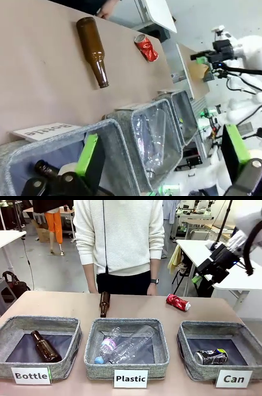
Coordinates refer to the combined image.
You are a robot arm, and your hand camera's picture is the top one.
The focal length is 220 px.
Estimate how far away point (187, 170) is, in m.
1.034
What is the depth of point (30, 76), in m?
0.400
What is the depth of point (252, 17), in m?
3.333
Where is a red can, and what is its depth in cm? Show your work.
Pixel: (146, 47)
Endpoints: (137, 35), (155, 60)
Apparent size = √((155 − 137)² + (60 − 35)²) = 31 px
Physical size ≈ 12.9 cm
Depth = focal length × physical size / apparent size = 220 × 12.9 / 31 = 91.5 cm
